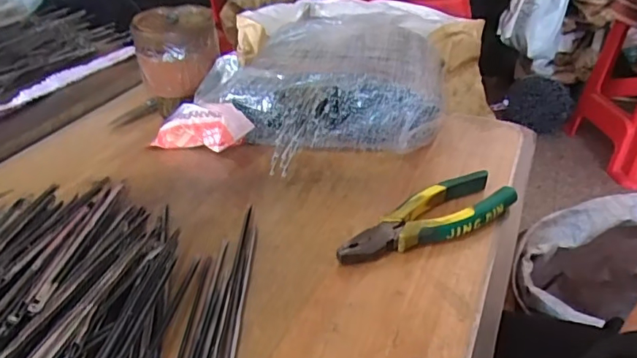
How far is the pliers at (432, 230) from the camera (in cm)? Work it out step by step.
Opposite edges: (335, 254), (515, 189)
True span parallel to the image plane ≈ 14.9 cm
Span in the image = √((515 − 335)² + (254 − 189)²) = 191 px
Focal length ≈ 500 px
Distance = focal length × true span ÷ span in the image = 500 × 14.9 ÷ 191 = 39.0 cm
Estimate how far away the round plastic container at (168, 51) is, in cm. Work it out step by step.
Opposite edges: (174, 6), (174, 98)
True span parallel to the image plane ≈ 10.0 cm
Span in the image = 98 − 6 = 92 px
Distance = focal length × true span ÷ span in the image = 500 × 10.0 ÷ 92 = 54.3 cm
